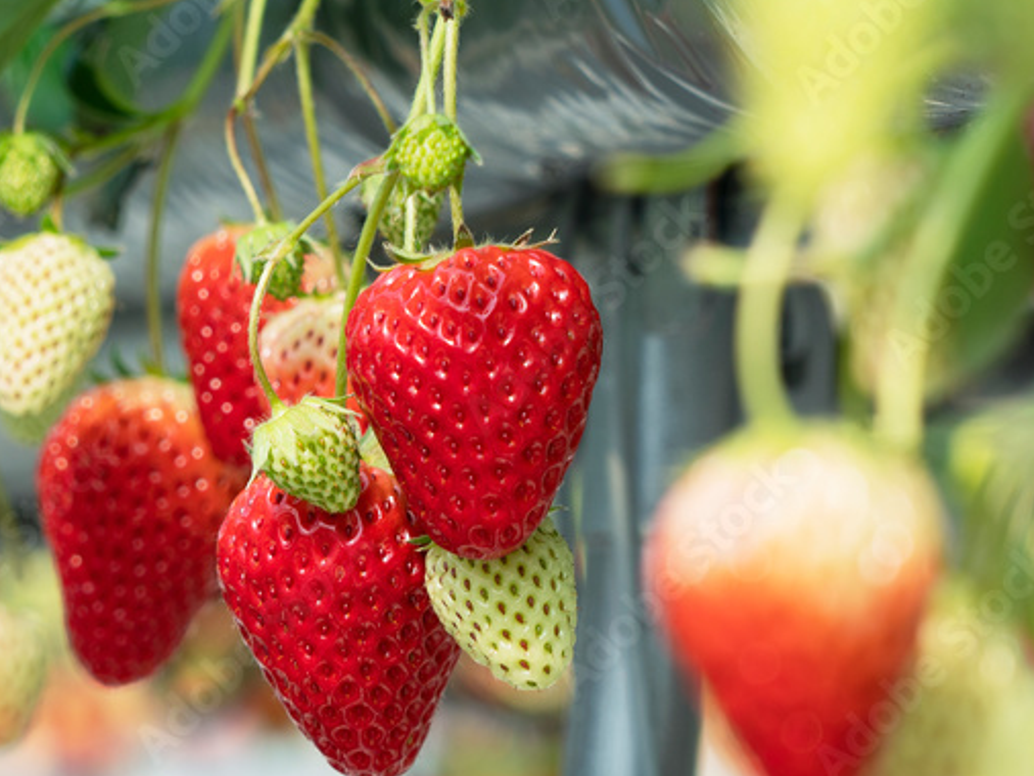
How far does the camera sit from the surface at <444, 501> (centimeters)? Answer: 34.0
So how far away from us is the ripe red strawberry at pixel <800, 595> in this picture (centimeters)? Answer: 34.3
What's the distance from my viewpoint to the green unripe strawberry at pixel <511, 607> (centimeters)? Answer: 34.2
Give me the depth of the unripe white strawberry at pixel <41, 323>. Report lengths in centimeters. Answer: 39.6
i need the depth for the surface at <816, 764>
Report lengths in centimeters. Answer: 36.1
